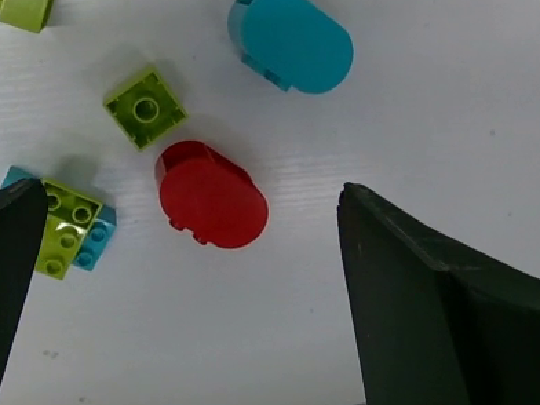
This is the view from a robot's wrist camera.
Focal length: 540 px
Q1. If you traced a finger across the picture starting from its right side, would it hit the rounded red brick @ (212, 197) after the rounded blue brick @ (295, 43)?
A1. yes

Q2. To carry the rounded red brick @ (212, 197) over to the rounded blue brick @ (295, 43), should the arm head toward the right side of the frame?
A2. yes

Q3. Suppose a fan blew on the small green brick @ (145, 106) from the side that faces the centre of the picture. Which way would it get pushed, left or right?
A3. left

